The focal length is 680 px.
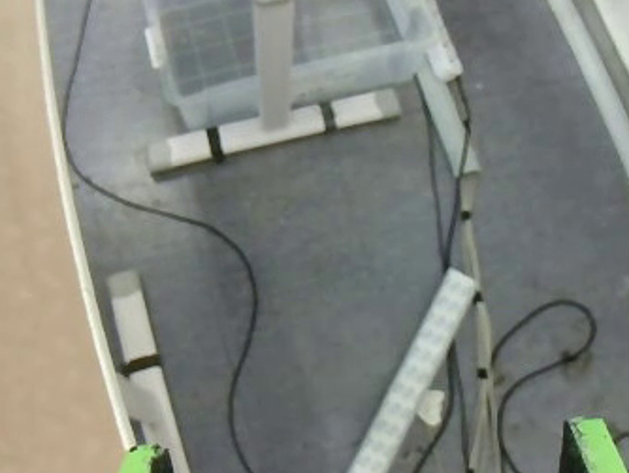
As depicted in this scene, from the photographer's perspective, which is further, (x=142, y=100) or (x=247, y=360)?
(x=142, y=100)

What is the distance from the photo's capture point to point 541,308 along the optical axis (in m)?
1.270

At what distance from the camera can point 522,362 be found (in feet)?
4.055

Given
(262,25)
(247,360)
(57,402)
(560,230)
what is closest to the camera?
(57,402)

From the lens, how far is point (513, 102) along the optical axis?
141.4 cm

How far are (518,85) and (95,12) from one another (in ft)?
3.161

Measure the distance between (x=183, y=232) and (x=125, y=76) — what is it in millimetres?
383

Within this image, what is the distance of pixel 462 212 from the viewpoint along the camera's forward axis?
1325 millimetres

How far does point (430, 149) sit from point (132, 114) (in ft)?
2.023

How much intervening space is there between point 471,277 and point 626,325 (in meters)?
0.338

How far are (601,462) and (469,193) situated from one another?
126.8 cm

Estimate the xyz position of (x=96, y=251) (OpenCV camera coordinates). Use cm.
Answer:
(-42.2, 2.6, 128.5)

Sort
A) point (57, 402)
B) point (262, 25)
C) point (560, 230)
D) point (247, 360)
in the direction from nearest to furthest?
point (57, 402) < point (262, 25) < point (247, 360) < point (560, 230)

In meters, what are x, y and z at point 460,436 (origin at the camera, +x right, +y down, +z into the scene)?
(0.261, 0.363, 1.190)

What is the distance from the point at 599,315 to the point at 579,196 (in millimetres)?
255

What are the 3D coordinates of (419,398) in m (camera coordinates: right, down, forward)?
(0.185, 0.291, 1.195)

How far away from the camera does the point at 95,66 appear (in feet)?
4.628

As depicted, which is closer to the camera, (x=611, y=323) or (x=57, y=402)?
(x=57, y=402)

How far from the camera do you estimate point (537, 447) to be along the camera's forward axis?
3.882ft

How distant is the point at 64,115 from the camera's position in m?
1.373

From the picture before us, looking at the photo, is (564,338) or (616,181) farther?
(616,181)

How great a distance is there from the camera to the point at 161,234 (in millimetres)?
1298

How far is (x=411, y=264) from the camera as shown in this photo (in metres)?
1.290
